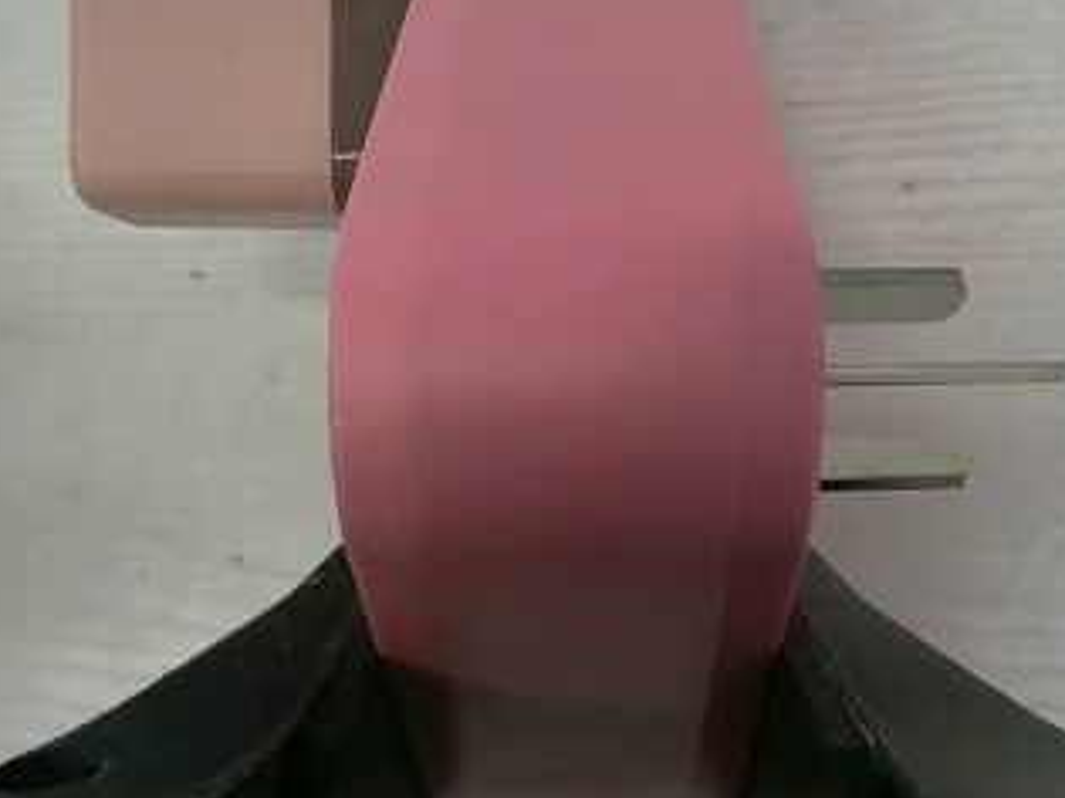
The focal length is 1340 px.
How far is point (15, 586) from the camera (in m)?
0.233
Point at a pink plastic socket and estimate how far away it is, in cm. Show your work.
Position in the image: (569, 380)
Endpoints: (329, 393), (823, 393)
Apparent size = 823 - 329 = 494 px
True size ≈ 3.0 cm
Depth = focal length · true size / apparent size = 1340 · 3.0 / 494 = 8.1 cm
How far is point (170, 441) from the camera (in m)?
0.226
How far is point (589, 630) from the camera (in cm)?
9.3
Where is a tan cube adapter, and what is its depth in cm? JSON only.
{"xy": [197, 49], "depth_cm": 15.3}
